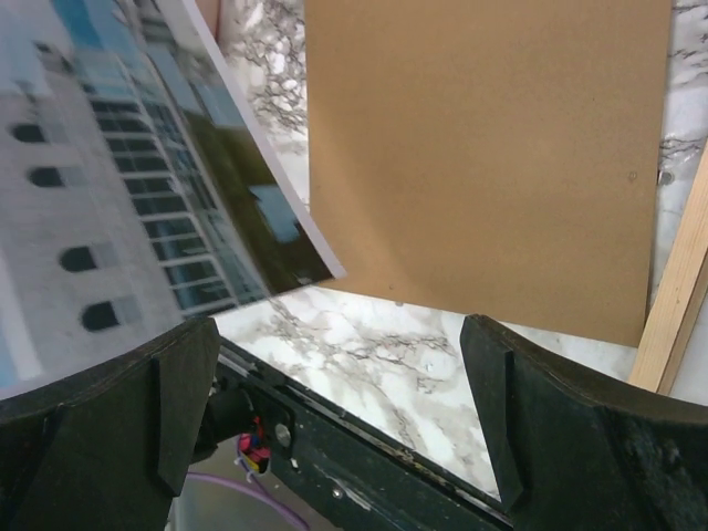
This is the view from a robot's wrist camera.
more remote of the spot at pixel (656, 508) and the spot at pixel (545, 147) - The spot at pixel (545, 147)
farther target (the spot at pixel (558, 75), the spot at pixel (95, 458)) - The spot at pixel (558, 75)
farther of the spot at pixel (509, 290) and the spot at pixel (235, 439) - The spot at pixel (235, 439)
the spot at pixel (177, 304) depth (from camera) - 24.9 centimeters
